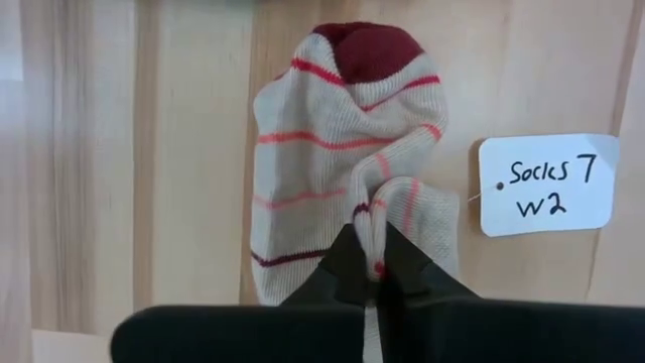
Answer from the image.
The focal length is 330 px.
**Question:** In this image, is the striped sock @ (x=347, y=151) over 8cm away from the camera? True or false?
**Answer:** true

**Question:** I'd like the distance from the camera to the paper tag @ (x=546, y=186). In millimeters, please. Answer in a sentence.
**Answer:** The estimated depth of the paper tag @ (x=546, y=186) from the camera is 117mm.

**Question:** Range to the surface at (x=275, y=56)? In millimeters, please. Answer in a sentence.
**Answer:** The estimated depth of the surface at (x=275, y=56) from the camera is 117mm.

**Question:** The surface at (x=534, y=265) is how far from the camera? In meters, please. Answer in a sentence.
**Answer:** The depth of the surface at (x=534, y=265) is 0.120m.

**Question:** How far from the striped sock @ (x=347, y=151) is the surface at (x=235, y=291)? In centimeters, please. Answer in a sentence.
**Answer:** A straight line from the surface at (x=235, y=291) to the striped sock @ (x=347, y=151) would be 6.9cm long.

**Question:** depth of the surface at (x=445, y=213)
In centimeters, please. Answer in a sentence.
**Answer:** The range from the camera to the surface at (x=445, y=213) is 11.4cm.

